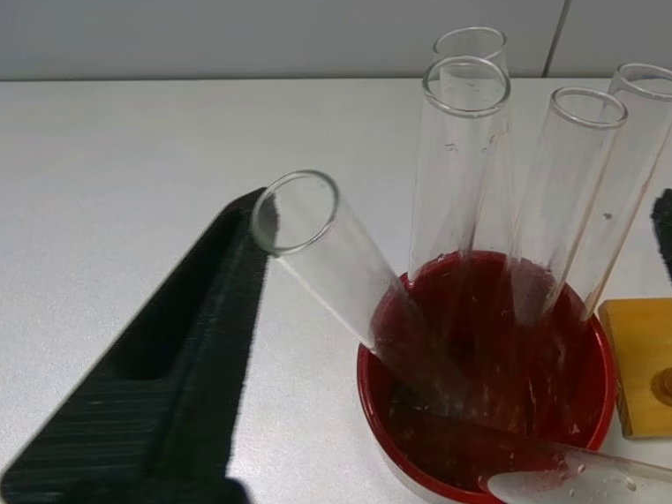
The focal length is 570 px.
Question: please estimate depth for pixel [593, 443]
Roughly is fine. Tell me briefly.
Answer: Relative to the camera, pixel [593, 443] sits at a depth of 6 in.

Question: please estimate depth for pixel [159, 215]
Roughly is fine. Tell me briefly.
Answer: Relative to the camera, pixel [159, 215] sits at a depth of 13 in.

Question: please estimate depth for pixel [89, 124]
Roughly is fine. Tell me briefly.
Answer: Relative to the camera, pixel [89, 124] sits at a depth of 14 in.

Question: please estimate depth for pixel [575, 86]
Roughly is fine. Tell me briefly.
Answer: Relative to the camera, pixel [575, 86] sits at a depth of 13 in.

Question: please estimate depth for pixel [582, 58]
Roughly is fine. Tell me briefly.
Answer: Relative to the camera, pixel [582, 58] sits at a depth of 13 in.

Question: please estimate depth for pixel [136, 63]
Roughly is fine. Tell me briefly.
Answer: Relative to the camera, pixel [136, 63] sits at a depth of 14 in.

